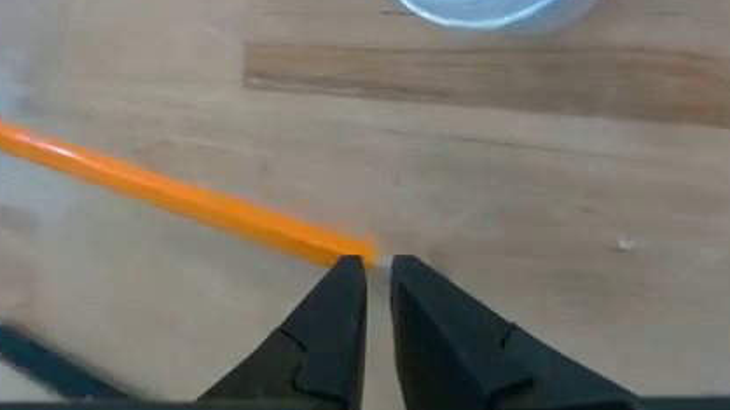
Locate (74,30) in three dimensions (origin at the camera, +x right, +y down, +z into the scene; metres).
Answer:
(-0.083, -0.050, 0.156)

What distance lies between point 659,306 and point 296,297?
0.075 metres

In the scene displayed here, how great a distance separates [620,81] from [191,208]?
0.094 m

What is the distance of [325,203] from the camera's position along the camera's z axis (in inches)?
4.96

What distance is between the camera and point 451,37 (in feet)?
0.353

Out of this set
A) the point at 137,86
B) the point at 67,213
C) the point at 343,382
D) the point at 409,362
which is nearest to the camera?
the point at 343,382

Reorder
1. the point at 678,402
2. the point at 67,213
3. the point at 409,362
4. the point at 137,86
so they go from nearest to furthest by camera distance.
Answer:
the point at 678,402 < the point at 409,362 < the point at 137,86 < the point at 67,213

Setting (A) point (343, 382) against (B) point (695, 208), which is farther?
(B) point (695, 208)

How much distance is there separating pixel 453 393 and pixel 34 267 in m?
0.163

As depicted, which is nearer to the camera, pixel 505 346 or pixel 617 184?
pixel 505 346

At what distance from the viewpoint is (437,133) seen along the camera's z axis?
0.366ft

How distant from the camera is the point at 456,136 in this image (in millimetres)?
110

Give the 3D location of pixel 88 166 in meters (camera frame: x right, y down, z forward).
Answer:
(-0.069, -0.010, 0.138)

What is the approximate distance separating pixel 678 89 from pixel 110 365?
0.535ft

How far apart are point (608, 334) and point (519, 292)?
0.017m

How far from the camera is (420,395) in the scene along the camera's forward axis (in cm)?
8.7

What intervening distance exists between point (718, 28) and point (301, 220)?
8.6 cm

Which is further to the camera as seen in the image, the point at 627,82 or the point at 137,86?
the point at 137,86

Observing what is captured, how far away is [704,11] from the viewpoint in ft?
0.292

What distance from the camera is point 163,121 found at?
145 millimetres

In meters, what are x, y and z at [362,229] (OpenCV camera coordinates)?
(-0.001, 0.005, 0.123)

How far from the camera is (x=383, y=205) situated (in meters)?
0.119

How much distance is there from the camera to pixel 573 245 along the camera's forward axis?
4.07 inches
